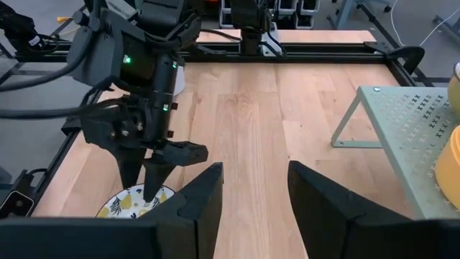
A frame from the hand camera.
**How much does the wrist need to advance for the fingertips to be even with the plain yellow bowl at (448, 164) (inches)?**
4.0 inches

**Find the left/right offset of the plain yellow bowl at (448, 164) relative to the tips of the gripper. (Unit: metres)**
0.198 metres to the right

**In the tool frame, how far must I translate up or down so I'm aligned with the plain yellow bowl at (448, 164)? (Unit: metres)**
0.052 metres down

